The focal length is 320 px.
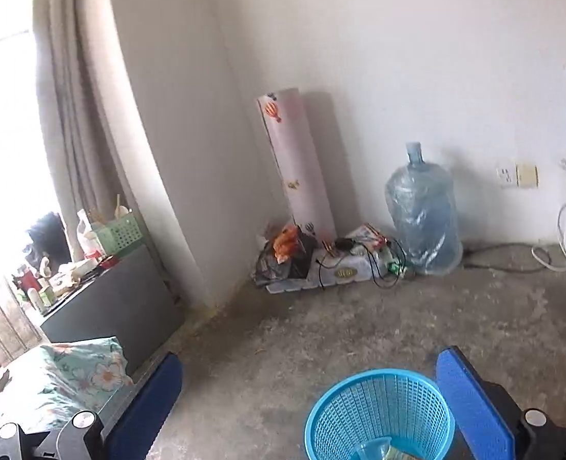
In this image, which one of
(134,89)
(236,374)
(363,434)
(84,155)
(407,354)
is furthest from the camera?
(84,155)

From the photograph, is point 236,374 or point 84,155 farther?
point 84,155

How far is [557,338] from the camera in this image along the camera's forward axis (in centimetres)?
60.0

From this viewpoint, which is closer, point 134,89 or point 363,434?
point 363,434

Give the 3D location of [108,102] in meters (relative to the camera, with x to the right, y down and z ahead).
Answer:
(-0.784, -0.585, 1.178)

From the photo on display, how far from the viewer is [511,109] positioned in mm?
910

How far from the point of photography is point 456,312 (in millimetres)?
872

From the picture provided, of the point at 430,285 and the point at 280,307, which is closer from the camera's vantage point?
the point at 430,285

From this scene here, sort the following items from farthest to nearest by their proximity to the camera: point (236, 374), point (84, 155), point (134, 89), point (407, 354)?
point (84, 155), point (134, 89), point (236, 374), point (407, 354)

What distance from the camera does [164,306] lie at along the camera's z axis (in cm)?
127.7

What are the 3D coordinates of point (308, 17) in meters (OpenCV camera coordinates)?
(0.090, -0.955, 1.179)

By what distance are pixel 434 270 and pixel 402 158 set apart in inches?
19.17

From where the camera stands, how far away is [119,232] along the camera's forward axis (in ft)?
3.888

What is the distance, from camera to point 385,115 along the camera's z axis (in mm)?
1214

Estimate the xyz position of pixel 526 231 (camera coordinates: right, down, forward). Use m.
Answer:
(1.018, -0.023, 1.046)

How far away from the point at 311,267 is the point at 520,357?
837 mm

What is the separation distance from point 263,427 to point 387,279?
2.408 feet

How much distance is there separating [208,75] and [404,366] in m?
1.455

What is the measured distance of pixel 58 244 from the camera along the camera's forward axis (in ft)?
4.285

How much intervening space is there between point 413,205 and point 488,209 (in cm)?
39.0

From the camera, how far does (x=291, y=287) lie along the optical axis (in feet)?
4.247

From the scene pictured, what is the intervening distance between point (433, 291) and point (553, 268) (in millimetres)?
513

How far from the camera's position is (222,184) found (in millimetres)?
1443
